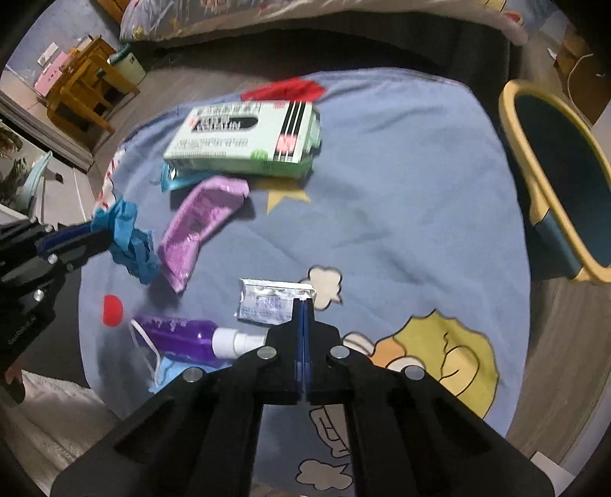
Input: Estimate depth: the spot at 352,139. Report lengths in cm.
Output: approximately 18.3 centimeters
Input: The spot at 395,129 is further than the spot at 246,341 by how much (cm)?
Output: approximately 2.8 centimeters
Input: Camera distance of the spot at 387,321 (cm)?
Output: approximately 14.6 centimeters
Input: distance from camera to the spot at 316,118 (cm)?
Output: approximately 18.3 centimeters
